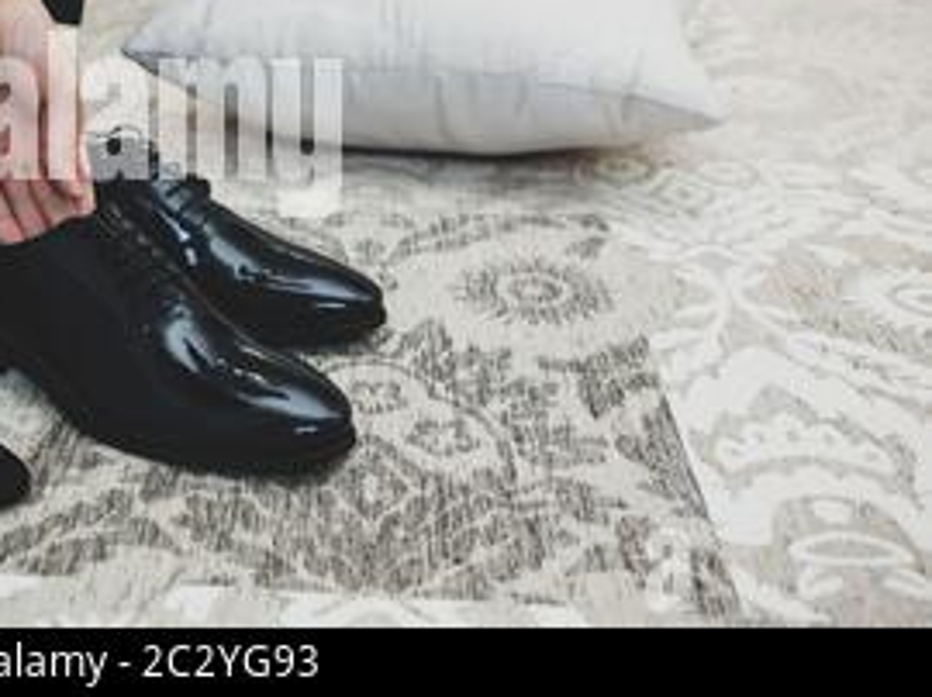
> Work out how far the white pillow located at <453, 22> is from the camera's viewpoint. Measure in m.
2.05m.
